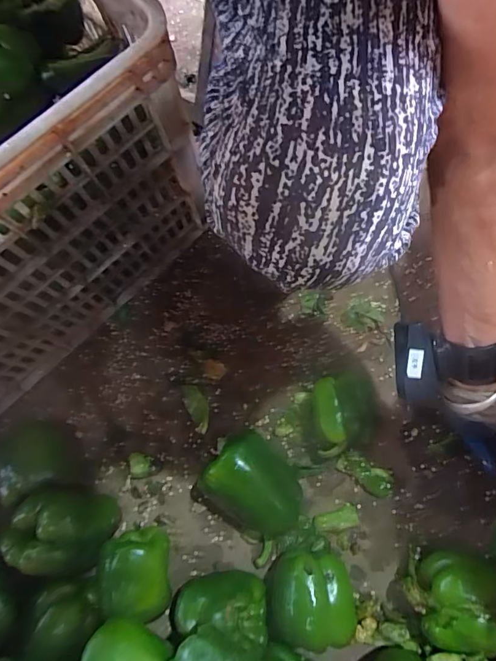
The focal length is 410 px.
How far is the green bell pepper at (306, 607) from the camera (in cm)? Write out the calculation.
Edge pixels: (311, 550), (311, 652)
Real size ≈ 11.0 cm
Apparent size = 652 - 550 = 102 px
Distance from the camera = focal length * real size / apparent size = 410 * 11.0 / 102 = 44.2 cm
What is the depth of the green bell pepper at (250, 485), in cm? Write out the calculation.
Edge pixels: (216, 455), (297, 523)
Real size ≈ 12.2 cm
Apparent size = sqrt((297 - 216)^2 + (523 - 455)^2) = 106 px
Distance from the camera = focal length * real size / apparent size = 410 * 12.2 / 106 = 47.2 cm
